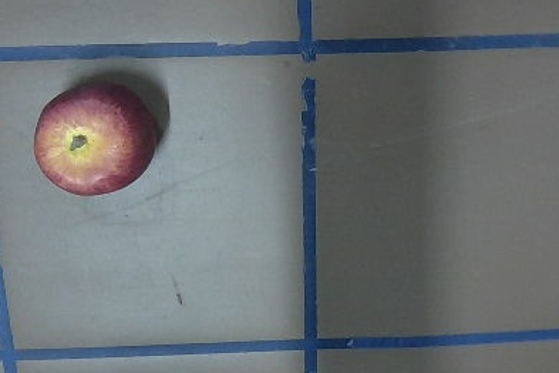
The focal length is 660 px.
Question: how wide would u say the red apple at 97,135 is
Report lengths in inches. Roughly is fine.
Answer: 3 in.

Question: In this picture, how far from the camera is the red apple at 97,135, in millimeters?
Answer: 415 mm.

